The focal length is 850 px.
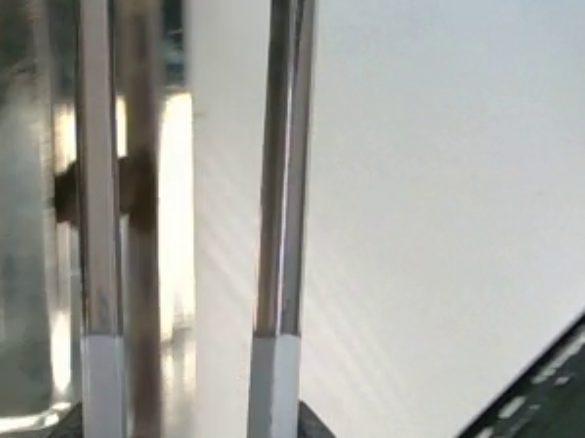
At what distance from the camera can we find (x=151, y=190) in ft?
0.902

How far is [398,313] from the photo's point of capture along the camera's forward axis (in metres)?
0.324

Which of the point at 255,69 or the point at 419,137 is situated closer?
the point at 255,69

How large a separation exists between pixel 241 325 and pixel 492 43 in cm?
14.2

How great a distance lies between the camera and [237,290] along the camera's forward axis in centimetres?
29.7

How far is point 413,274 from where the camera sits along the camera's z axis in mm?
325

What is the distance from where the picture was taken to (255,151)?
0.297 metres

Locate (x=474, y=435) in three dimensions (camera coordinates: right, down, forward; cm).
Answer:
(7.2, 8.7, 34.1)

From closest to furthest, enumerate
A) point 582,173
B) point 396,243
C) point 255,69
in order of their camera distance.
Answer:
point 255,69, point 396,243, point 582,173

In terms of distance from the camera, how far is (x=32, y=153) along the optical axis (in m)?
0.266

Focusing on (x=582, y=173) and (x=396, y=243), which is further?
(x=582, y=173)

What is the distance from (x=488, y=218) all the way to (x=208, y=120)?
11.9cm

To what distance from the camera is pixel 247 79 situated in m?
0.295

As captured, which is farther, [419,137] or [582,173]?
[582,173]

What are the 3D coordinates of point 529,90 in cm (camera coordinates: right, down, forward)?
(8.9, -4.8, 34.2)

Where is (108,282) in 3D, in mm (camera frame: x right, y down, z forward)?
(-25, 9, 112)

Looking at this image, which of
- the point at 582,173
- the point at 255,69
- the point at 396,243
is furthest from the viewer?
the point at 582,173

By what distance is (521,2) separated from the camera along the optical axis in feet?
1.111

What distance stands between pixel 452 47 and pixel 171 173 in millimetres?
121

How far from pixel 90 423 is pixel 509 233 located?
25.9 cm

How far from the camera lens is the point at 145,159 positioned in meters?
0.275

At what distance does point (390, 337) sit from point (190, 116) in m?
0.114

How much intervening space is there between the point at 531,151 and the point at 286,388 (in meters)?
0.253
